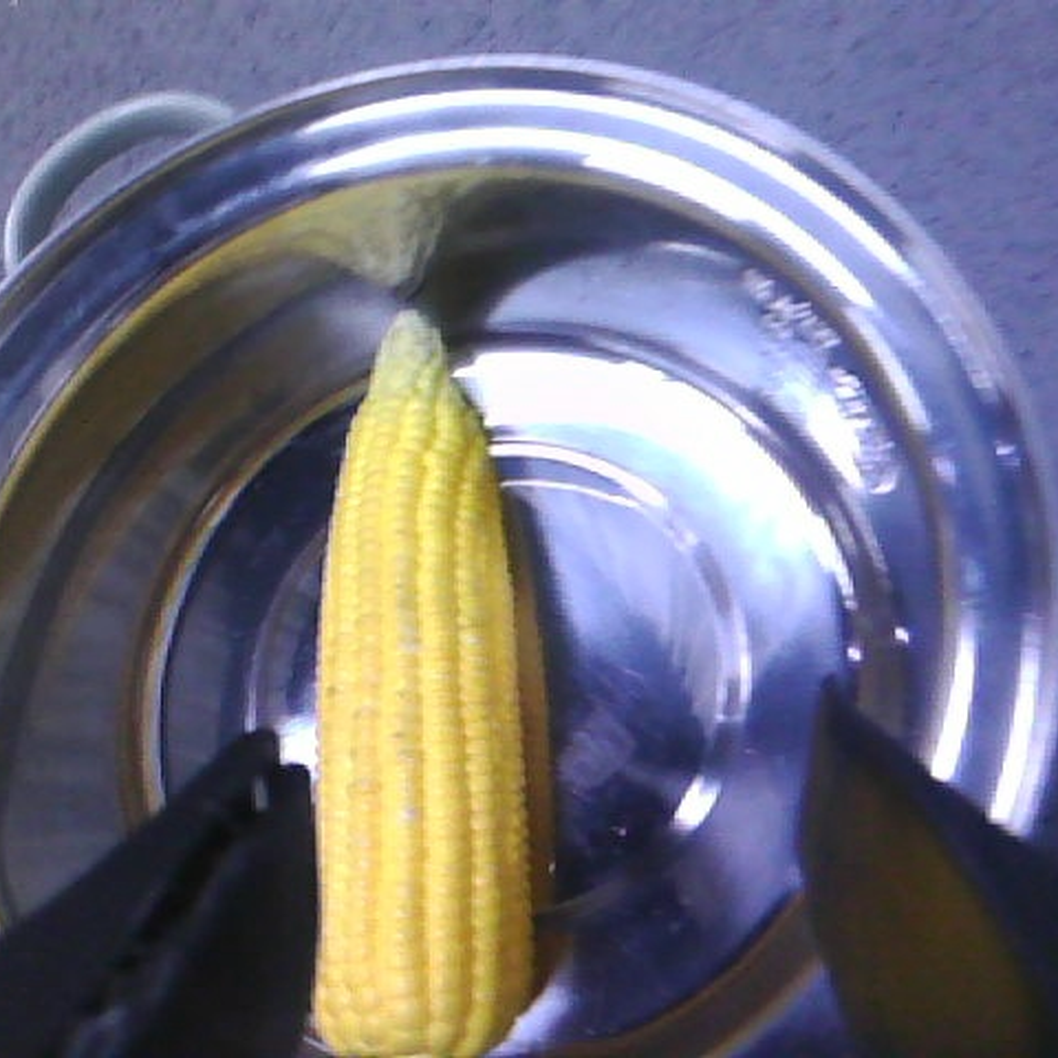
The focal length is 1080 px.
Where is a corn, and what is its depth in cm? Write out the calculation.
Pixel: (422, 814)
Edge pixels: (320, 682), (516, 685)
Apparent size = sqrt((516 - 320)**2 + (685 - 682)**2) = 196 px
Real size ~ 4.5 cm
Distance = focal length * real size / apparent size = 1080 * 4.5 / 196 = 24.8 cm
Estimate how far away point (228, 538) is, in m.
0.287
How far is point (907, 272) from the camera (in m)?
0.209
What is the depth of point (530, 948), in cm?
23.6
